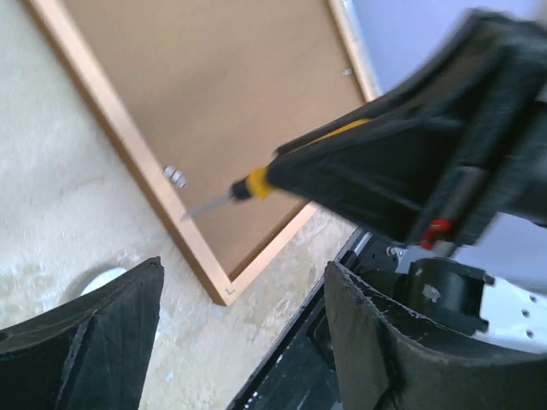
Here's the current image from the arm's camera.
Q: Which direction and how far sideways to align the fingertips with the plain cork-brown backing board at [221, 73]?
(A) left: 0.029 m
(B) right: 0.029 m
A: A
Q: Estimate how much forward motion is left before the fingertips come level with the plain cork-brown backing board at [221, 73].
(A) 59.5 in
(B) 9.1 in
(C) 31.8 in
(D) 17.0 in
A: B
